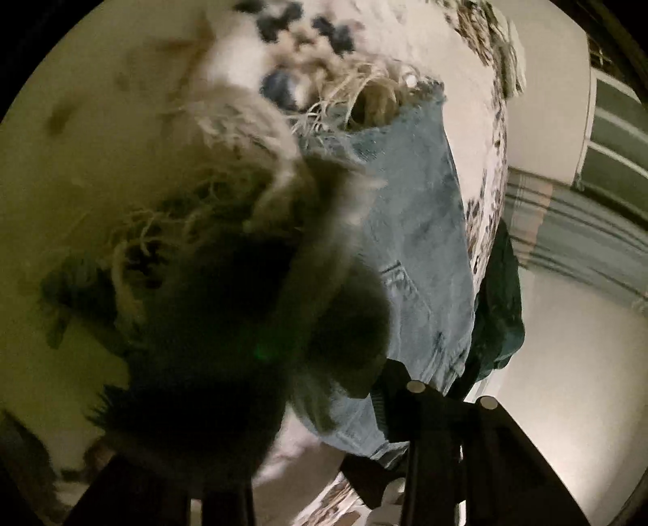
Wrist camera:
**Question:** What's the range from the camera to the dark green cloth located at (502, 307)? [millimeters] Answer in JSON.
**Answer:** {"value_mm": 1027}

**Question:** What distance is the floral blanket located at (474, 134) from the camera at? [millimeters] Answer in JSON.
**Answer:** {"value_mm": 302}

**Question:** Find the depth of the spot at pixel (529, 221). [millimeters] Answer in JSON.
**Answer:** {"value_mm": 1340}

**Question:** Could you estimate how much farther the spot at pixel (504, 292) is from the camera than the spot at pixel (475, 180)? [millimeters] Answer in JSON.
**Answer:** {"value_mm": 689}

